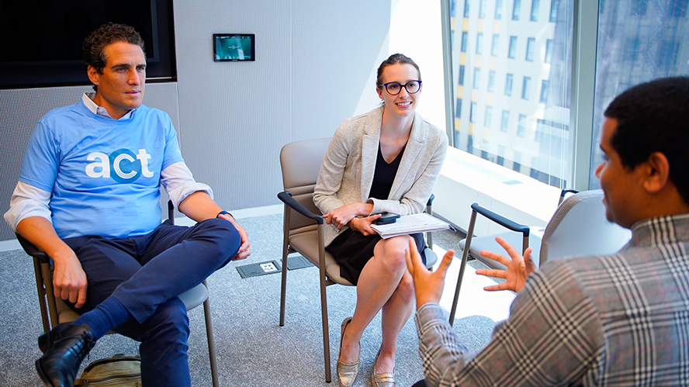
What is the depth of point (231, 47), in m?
3.650
